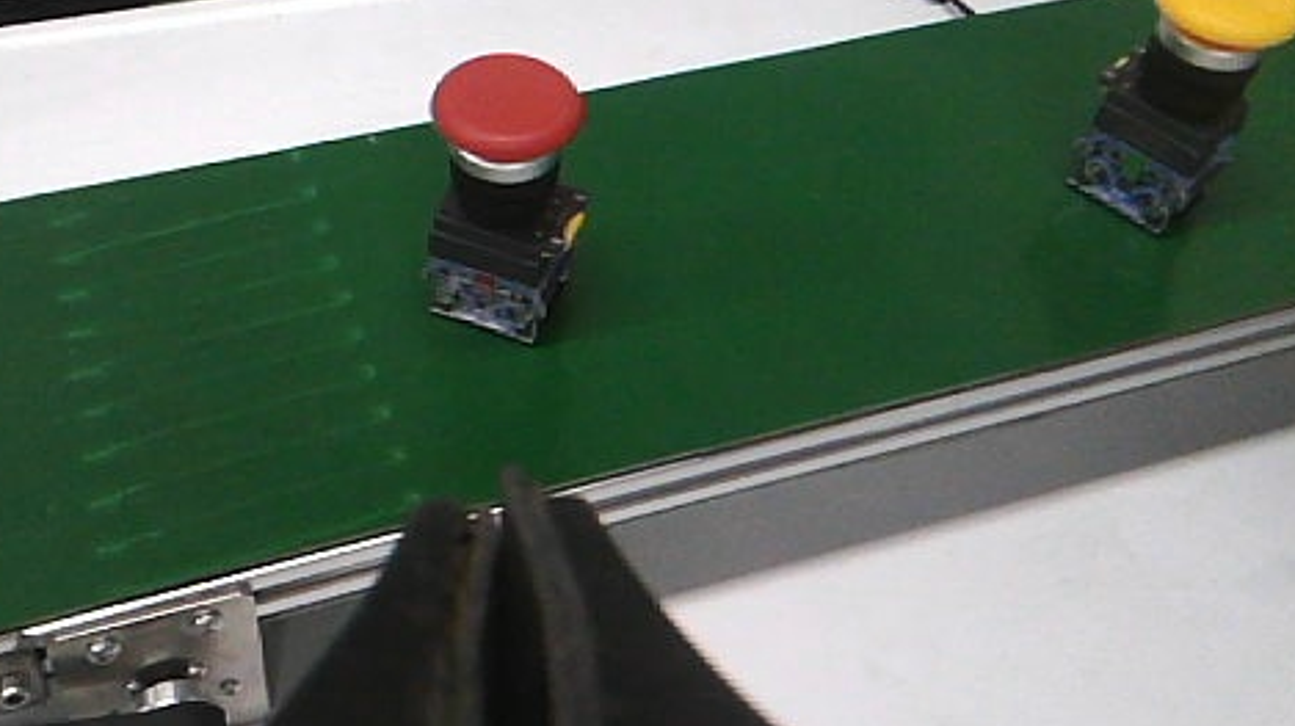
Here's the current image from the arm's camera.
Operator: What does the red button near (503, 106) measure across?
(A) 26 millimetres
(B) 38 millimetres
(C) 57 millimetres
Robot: (B)
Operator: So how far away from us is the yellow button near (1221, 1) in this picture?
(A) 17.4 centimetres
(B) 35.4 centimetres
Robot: (B)
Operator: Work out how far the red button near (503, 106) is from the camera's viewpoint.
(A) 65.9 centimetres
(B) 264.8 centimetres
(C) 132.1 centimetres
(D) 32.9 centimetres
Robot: (D)
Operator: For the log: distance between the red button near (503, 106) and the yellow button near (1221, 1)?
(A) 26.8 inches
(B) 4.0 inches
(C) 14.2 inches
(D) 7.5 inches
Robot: (D)
